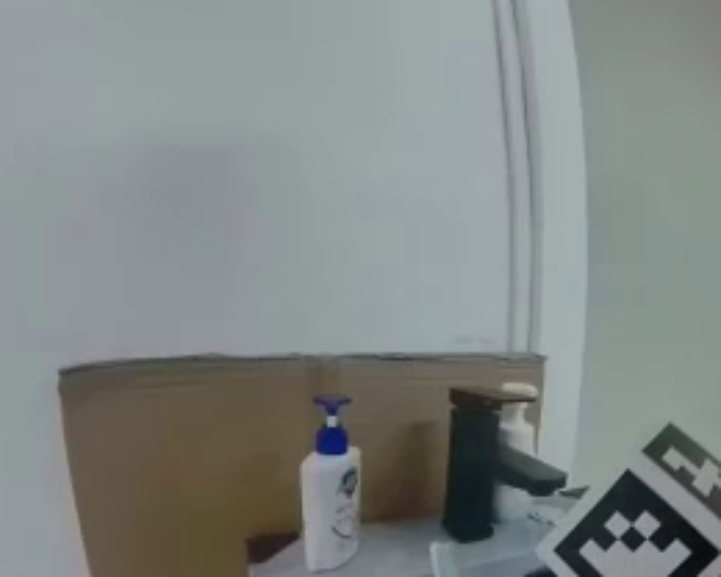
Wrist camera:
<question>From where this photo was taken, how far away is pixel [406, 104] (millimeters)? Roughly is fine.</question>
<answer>559 millimetres</answer>
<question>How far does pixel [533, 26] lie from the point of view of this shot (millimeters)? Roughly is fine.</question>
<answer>605 millimetres</answer>
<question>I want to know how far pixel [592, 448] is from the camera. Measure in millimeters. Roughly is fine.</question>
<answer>879 millimetres</answer>
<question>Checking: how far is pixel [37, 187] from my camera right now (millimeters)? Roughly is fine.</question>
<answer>414 millimetres</answer>
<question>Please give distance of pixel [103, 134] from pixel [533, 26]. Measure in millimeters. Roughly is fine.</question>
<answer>613 millimetres</answer>
